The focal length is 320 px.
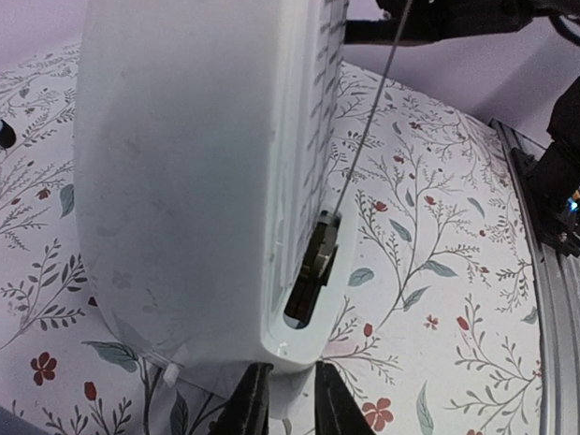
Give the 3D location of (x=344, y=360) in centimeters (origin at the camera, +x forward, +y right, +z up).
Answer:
(15.3, 2.8, -7.5)

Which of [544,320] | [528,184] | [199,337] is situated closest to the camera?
[199,337]

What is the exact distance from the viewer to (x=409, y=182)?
273 mm

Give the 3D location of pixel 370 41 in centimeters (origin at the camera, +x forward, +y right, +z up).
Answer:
(12.2, 3.5, 7.7)

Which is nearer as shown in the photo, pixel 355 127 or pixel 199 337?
pixel 199 337

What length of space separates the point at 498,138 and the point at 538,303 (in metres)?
0.313

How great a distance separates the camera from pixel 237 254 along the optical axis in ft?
0.244

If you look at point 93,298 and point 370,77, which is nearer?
point 93,298

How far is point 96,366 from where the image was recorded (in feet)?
0.405

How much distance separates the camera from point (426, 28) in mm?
129

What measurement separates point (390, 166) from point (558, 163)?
0.216m

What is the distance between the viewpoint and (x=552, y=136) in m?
0.283

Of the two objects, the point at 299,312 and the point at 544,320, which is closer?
the point at 299,312

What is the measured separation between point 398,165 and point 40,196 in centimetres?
30.6

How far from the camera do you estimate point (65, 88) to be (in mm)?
288

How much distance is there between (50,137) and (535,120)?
28.05 inches

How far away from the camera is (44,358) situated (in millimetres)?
117

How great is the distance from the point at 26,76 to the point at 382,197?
18.54 inches

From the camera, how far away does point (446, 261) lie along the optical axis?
0.215 meters

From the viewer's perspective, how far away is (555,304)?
0.668 ft

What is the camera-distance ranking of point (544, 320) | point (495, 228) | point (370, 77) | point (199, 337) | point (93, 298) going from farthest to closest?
point (370, 77), point (495, 228), point (544, 320), point (93, 298), point (199, 337)

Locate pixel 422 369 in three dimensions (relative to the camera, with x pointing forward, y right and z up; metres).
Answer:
(0.155, 0.074, -0.086)

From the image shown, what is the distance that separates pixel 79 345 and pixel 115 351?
0.068 feet
